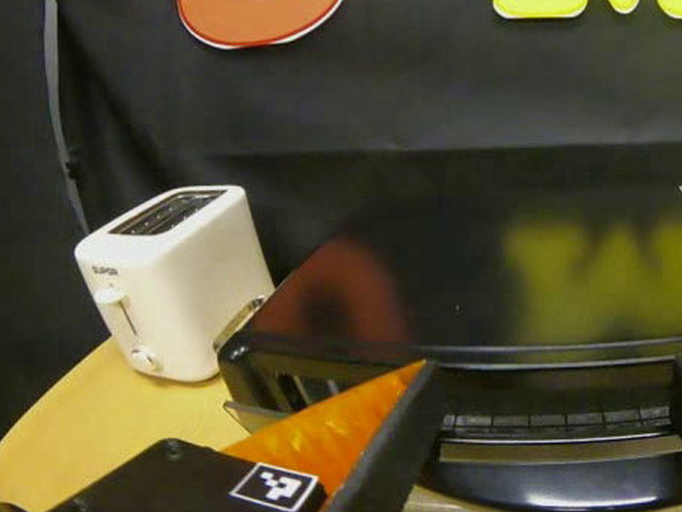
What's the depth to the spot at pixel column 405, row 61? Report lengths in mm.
approx. 482 millimeters
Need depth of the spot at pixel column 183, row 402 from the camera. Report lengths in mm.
approx. 429 millimeters
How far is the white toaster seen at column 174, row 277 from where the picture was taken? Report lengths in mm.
approx. 400 millimeters
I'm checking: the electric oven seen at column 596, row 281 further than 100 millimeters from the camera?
yes
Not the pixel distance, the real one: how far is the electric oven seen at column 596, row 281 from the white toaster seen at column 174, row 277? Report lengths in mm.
approx. 335 millimeters
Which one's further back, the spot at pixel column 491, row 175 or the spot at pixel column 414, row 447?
the spot at pixel column 491, row 175
